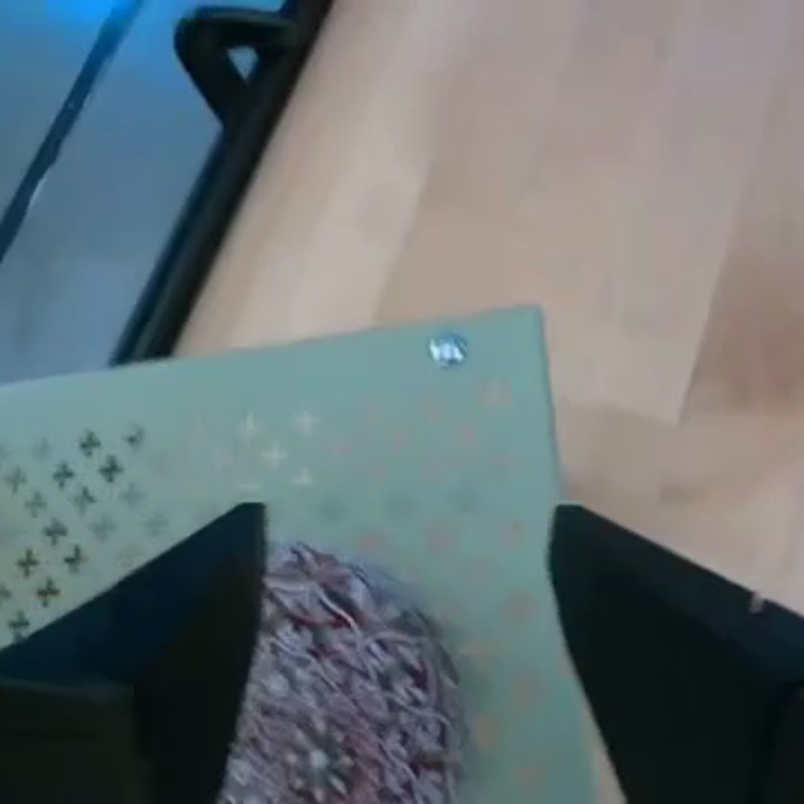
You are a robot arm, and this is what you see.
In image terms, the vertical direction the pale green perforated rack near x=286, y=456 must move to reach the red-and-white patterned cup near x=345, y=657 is down.
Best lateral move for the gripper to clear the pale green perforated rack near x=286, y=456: right.
